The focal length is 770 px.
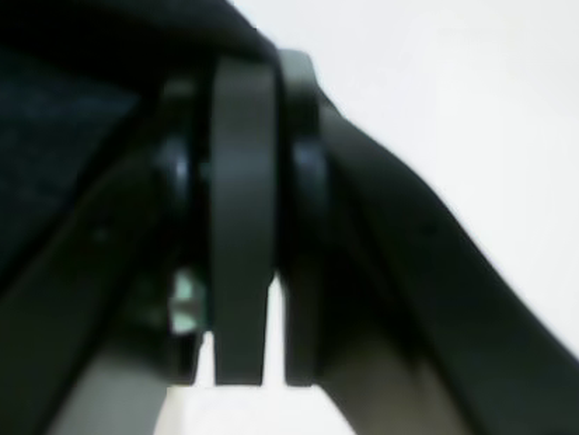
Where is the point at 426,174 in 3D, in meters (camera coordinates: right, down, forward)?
(0.034, -0.011, 0.193)

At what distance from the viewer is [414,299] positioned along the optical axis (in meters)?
0.074

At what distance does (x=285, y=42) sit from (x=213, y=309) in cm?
9.3

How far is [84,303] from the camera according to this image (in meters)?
0.074

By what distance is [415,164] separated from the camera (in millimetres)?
192

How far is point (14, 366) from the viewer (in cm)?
6.6

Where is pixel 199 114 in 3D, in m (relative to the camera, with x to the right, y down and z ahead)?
(-0.012, -0.014, 0.105)

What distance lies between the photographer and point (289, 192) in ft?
0.316

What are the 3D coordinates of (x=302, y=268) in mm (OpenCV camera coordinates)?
(1, 6, 97)

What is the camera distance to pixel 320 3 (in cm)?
18.1

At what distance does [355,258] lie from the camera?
0.084 m

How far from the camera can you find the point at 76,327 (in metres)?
0.071

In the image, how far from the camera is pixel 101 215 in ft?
0.286
